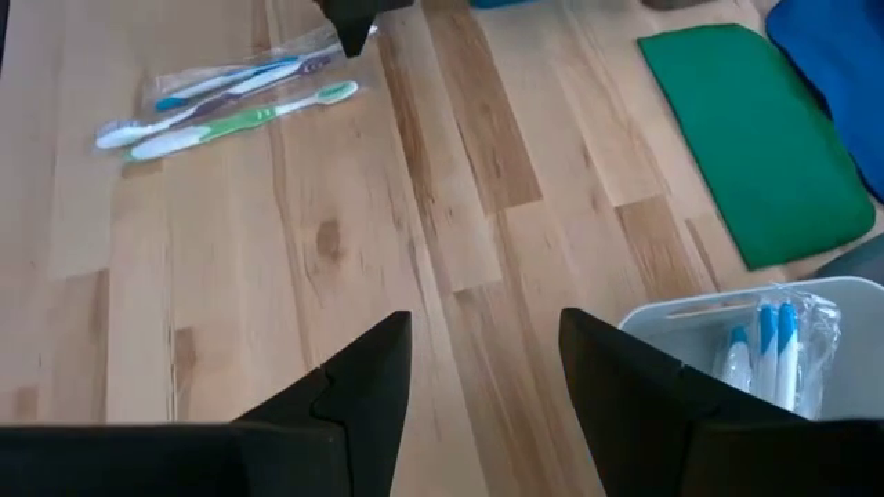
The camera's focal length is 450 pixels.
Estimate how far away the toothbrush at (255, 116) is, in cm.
34.9
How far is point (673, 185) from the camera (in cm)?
31.5
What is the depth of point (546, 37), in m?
0.37
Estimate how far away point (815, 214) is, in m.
0.30
